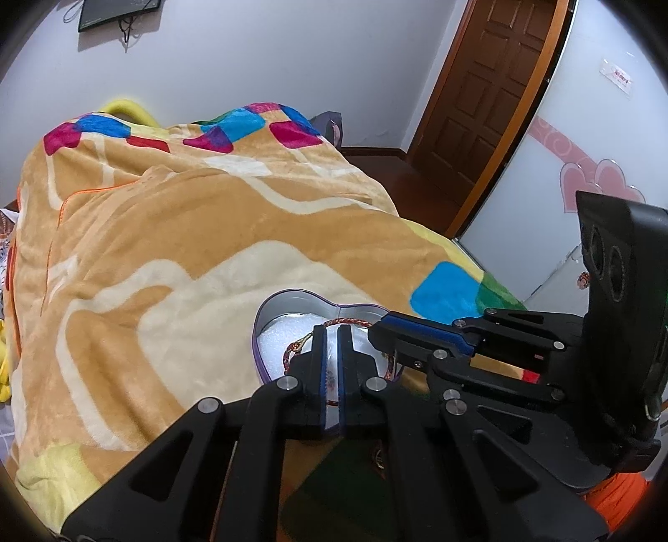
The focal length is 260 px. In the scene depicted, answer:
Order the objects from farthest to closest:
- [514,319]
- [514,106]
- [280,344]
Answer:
1. [514,106]
2. [280,344]
3. [514,319]

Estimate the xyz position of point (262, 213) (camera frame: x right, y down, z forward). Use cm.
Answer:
(-6.9, -5.4, 23.7)

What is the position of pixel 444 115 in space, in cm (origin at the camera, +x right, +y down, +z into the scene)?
(83.1, -116.2, 155.6)

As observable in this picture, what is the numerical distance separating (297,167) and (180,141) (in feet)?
1.01

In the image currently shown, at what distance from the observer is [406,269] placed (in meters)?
0.25

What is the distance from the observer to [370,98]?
4.842ft

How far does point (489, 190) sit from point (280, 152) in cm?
93.8

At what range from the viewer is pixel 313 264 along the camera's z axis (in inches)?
8.99

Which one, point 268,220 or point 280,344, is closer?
point 280,344

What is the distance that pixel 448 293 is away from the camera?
23.9 centimetres

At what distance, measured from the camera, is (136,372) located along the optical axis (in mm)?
122

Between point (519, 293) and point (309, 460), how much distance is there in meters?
1.22

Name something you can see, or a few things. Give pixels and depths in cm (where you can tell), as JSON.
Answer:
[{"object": "blanket", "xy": [167, 234], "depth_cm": 18.8}, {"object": "heart-shaped tin", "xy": [288, 297], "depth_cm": 17.2}, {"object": "braided bracelet", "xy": [349, 321]}]

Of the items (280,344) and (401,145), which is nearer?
(280,344)

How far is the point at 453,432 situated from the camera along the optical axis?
5.5 centimetres

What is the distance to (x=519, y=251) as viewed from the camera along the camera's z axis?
934 mm

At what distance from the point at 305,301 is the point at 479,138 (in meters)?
1.83

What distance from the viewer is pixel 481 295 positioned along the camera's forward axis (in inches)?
9.88
